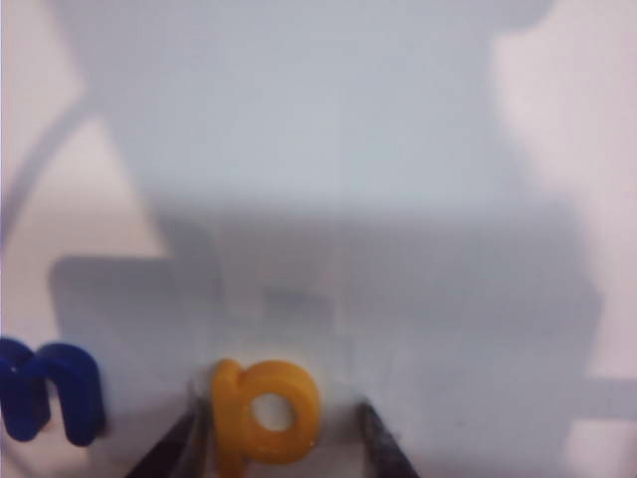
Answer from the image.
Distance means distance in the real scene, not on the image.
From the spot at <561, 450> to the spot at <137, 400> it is 95 mm.
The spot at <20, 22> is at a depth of 76 mm.
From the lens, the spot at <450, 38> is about 73 mm away.
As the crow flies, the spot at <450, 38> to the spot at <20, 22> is 71 mm.
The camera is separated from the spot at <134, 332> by 96 mm.
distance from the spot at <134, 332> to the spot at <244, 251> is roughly 31 mm
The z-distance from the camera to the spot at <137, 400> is 102 mm.
